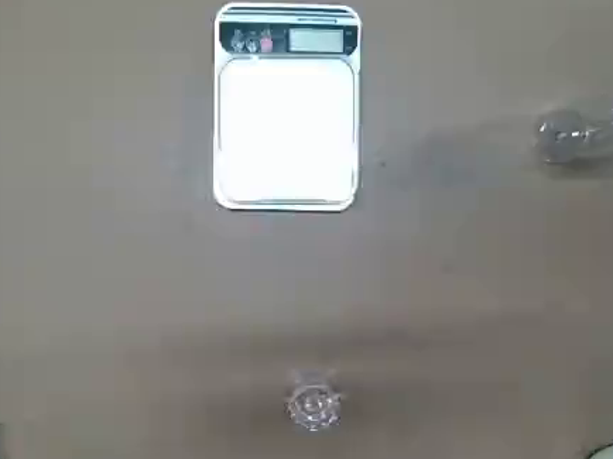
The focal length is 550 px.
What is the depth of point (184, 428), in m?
0.63
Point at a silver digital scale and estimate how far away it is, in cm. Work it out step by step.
Pixel: (287, 60)
Edges: (286, 209), (288, 4)
Size in pixels = √((288 − 286)² + (209 − 4)²) = 205 px
Physical size ≈ 20.5 cm
Distance from the camera = focal length × physical size ÷ size in pixels = 550 × 20.5 ÷ 205 = 55.0 cm
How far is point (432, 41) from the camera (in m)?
0.57
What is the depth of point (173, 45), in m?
0.57
